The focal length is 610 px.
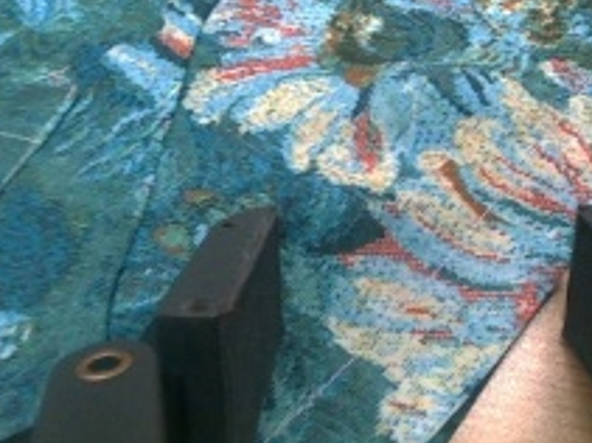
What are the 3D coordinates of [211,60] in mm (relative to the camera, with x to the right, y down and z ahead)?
(-20, -39, 149)

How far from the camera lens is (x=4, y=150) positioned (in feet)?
0.481

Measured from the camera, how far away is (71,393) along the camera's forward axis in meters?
0.064

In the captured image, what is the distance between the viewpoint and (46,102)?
152 millimetres

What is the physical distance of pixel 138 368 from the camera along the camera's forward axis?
68 mm

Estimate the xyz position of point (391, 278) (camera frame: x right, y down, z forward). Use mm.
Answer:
(18, 11, 113)

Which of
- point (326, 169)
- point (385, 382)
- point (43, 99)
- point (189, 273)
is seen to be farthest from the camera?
point (43, 99)

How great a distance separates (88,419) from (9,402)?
0.057 meters

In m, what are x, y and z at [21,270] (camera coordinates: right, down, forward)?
(-0.053, 0.010, 0.126)

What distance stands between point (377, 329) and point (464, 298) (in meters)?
0.017

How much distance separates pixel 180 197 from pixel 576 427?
86 mm

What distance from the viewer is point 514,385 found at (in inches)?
3.90

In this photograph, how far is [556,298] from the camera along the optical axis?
0.347 ft

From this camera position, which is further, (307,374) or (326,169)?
(326,169)

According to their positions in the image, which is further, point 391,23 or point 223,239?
point 391,23

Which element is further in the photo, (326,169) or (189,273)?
(326,169)

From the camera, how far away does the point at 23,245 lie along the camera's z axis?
130 millimetres

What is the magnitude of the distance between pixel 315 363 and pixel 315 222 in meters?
0.028

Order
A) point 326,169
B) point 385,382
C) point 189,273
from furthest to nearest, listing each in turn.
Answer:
point 326,169, point 385,382, point 189,273

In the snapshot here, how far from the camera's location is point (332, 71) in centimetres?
14.1

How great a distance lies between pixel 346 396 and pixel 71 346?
0.050m

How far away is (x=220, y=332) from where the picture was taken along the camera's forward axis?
0.227 feet

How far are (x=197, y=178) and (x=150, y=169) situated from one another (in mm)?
12
